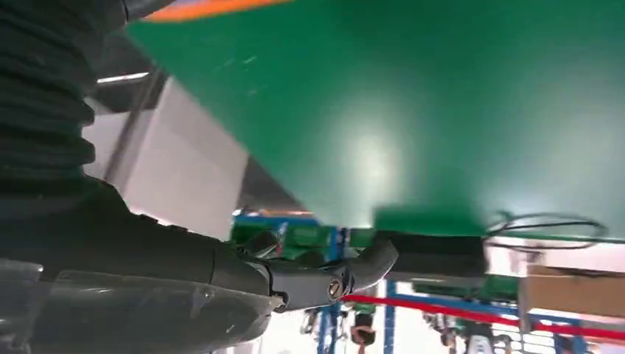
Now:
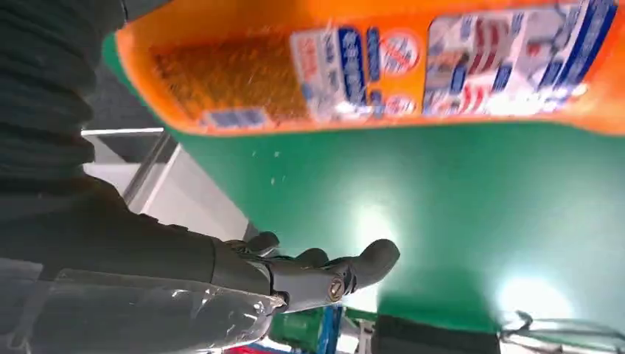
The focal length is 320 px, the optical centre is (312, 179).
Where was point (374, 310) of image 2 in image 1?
[371, 224]
